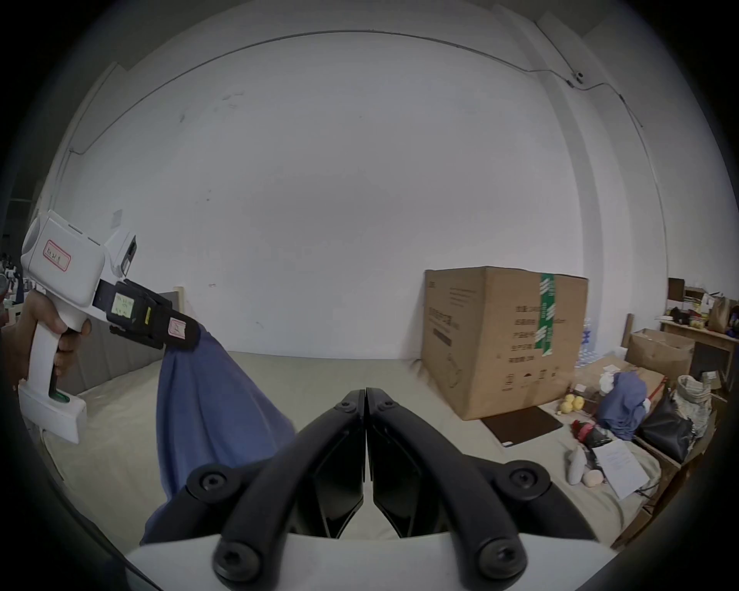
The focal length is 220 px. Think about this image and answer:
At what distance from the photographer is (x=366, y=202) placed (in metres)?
1.112

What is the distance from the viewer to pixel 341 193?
3.608ft

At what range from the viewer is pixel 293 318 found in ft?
3.762

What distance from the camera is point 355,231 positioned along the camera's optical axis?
3.687 feet

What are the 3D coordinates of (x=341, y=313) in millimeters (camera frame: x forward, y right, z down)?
(1160, -147, 94)

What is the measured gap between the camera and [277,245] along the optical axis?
110.7cm

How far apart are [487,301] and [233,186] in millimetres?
1432

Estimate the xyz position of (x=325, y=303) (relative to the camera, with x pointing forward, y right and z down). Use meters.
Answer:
(1.150, -0.237, 0.037)

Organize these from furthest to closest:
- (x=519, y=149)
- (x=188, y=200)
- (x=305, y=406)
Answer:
(x=519, y=149) → (x=188, y=200) → (x=305, y=406)

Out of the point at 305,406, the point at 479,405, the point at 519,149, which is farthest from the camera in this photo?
the point at 519,149

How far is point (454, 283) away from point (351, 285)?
55.3 cm

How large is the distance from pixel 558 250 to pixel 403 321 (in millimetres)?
1293

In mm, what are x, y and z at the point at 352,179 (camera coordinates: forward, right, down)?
(1095, -92, -644)

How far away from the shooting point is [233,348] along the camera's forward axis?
44.98 inches

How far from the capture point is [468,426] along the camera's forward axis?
0.560 meters

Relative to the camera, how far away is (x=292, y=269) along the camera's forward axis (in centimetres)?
112.4

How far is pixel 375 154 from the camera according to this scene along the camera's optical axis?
108.6 centimetres

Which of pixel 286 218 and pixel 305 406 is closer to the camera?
pixel 305 406

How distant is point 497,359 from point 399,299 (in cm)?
65.8

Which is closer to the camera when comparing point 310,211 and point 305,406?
point 305,406

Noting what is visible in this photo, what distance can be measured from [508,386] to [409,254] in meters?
0.804

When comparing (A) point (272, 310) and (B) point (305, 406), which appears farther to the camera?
(A) point (272, 310)

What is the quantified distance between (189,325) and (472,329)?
682mm
